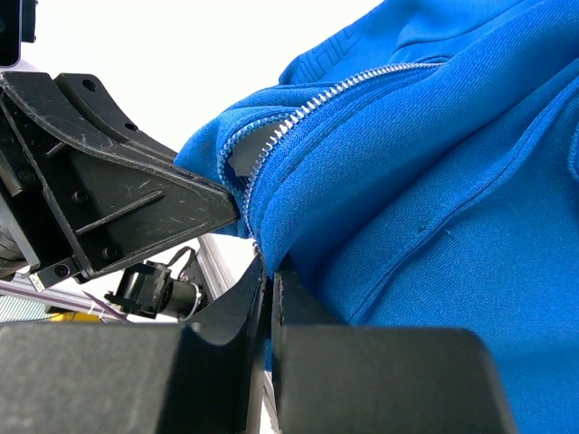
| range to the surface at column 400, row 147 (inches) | 4 |
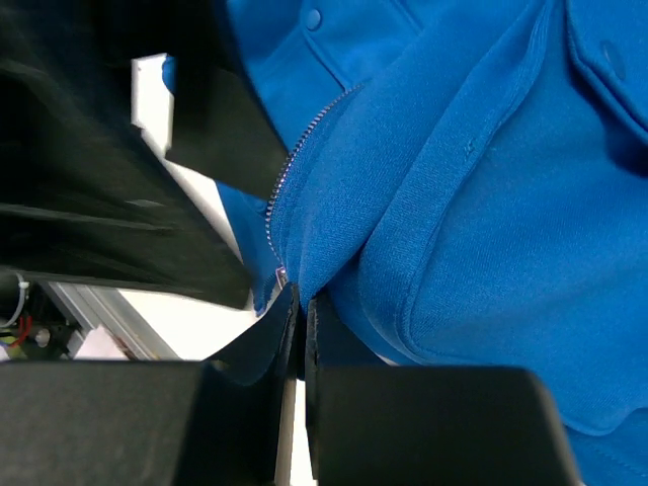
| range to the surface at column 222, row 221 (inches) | 14 |
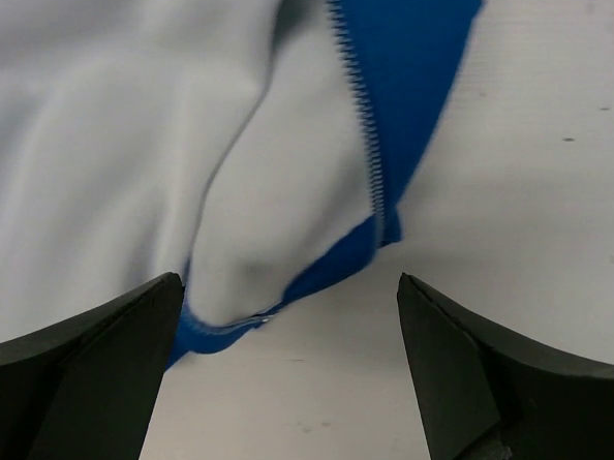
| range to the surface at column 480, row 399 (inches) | 3 |
